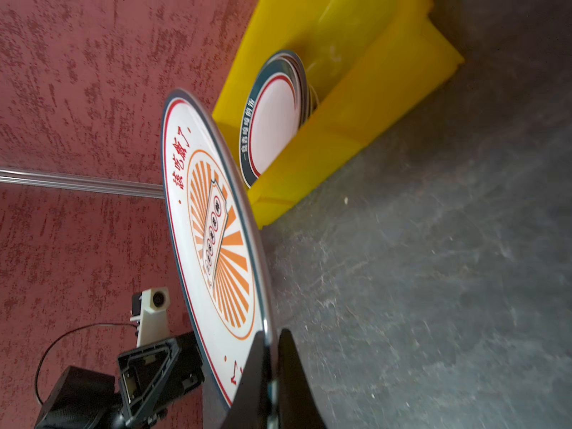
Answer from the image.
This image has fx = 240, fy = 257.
Input: how far away is the spot at <157, 123> from the camera in this shot
A. 566 mm
B. 275 mm
C. 134 mm
Output: A
Input: how far away is the spot at <53, 169> from the camera in this shot
A. 72 mm
B. 315 mm
C. 661 mm
D. 151 mm
Output: C
Input: how far away is the spot at <337, 319> from the camera in this shot
A. 311 mm
B. 758 mm
C. 486 mm
D. 200 mm
Output: A
